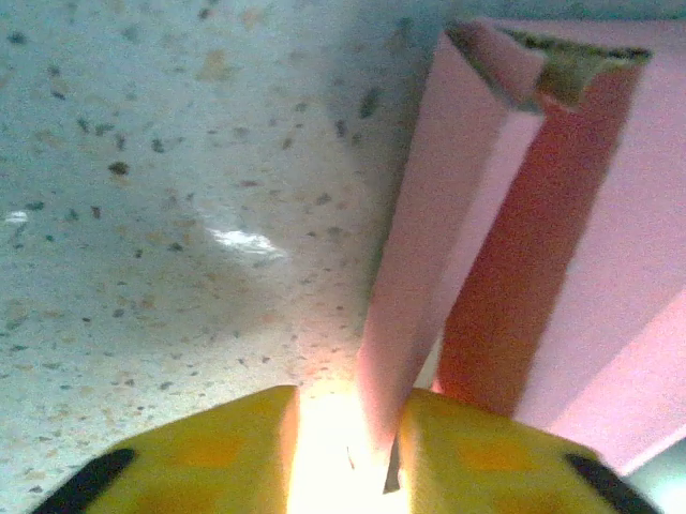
the point at 178,336 range from camera: 8.9 cm
the point at 363,94 depth value: 7.0 cm
the point at 178,493 or the point at 57,365 farther away: the point at 57,365
camera depth of the point at 423,428: 7.0 cm
Euclidean distance the point at 57,365 to the point at 363,94: 7.7 cm
